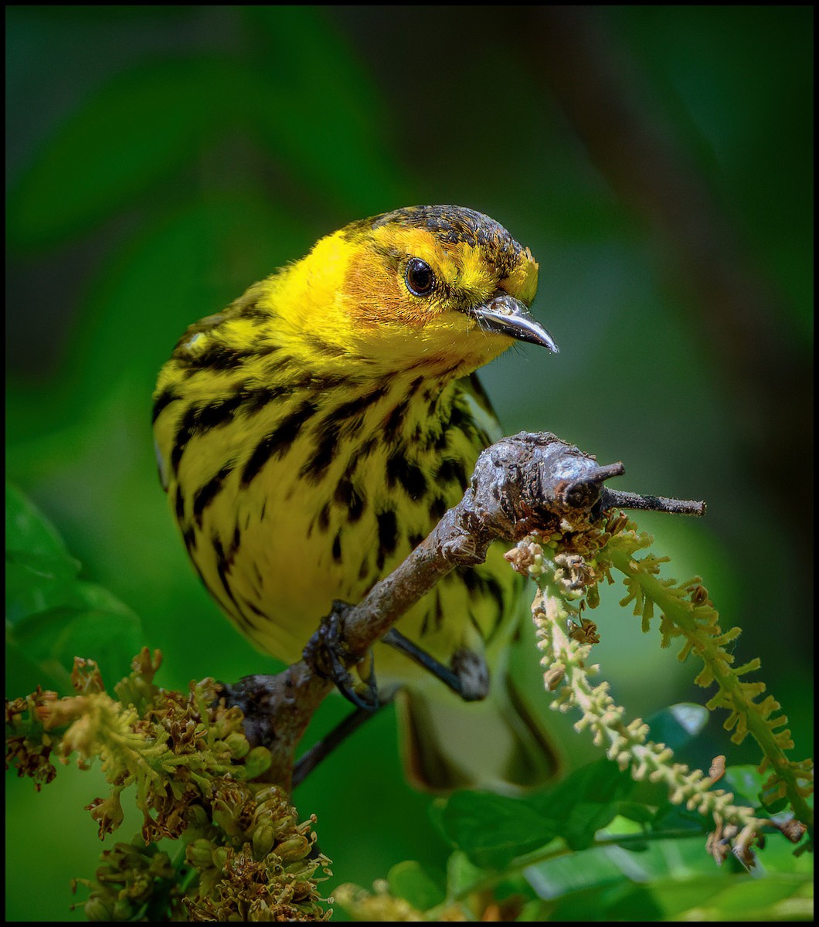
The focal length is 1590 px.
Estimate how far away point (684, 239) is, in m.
0.425
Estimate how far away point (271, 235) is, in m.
0.384
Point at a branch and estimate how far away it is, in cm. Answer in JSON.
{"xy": [459, 539], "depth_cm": 21.1}
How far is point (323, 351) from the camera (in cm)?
28.9
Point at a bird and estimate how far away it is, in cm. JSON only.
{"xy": [361, 464], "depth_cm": 28.8}
